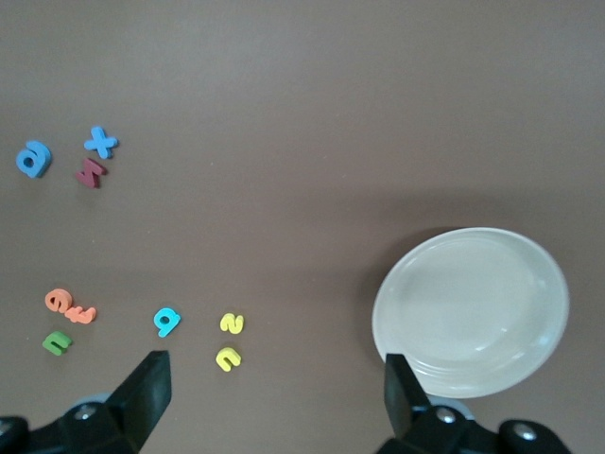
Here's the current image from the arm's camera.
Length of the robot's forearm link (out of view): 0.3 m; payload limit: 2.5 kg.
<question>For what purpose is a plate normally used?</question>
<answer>Serving or holding food.</answer>
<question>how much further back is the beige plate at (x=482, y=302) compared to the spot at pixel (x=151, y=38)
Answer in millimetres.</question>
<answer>The depth of the beige plate at (x=482, y=302) exceeds that of the spot at pixel (x=151, y=38) by 58 millimeters.</answer>
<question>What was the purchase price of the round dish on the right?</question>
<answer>The photo cannot show what the dish cost.</answer>
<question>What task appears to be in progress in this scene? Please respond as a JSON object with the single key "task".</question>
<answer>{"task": "possibly picking up the small colourful letter-shaped pieces and placing them on the plate"}</answer>
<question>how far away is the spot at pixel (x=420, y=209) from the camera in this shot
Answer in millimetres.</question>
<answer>The z-distance from the camera to the spot at pixel (x=420, y=209) is 370 millimeters.</answer>
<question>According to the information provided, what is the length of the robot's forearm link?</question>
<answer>0.3 m</answer>
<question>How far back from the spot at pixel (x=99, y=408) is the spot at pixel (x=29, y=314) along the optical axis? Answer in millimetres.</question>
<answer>The distance from the camera to the spot at pixel (x=29, y=314) minus the distance to the spot at pixel (x=99, y=408) comes out to 310 millimeters.</answer>
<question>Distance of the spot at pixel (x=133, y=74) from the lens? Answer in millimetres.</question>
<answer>The distance between the lens and the spot at pixel (x=133, y=74) is 343 millimeters.</answer>
